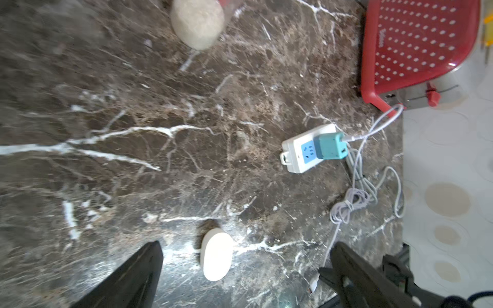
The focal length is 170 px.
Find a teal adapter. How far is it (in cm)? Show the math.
Position in the image: (329, 146)
Edges: (328, 133), (332, 159)
Size in pixels = sqrt((332 - 328)**2 + (159 - 133)**2) = 26 px
True size ~ 4.3 cm
Depth = focal length * true size / size in pixels = 170 * 4.3 / 26 = 28.1 cm
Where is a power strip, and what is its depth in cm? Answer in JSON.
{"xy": [307, 149], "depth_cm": 31.5}
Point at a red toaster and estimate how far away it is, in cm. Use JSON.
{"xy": [416, 40], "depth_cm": 37.0}
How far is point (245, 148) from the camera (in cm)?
28.3
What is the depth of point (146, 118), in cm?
21.0
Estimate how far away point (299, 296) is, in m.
0.347
